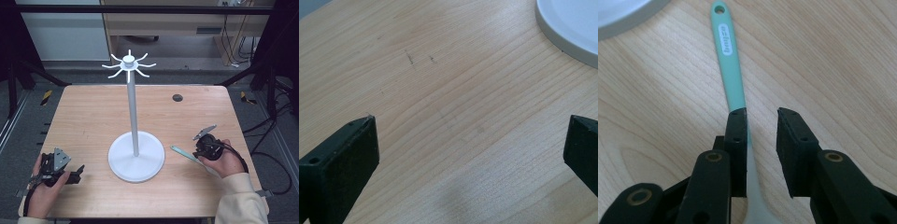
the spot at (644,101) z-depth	13.9 centimeters
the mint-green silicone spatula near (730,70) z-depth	14.2 centimeters
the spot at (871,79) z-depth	15.7 centimeters
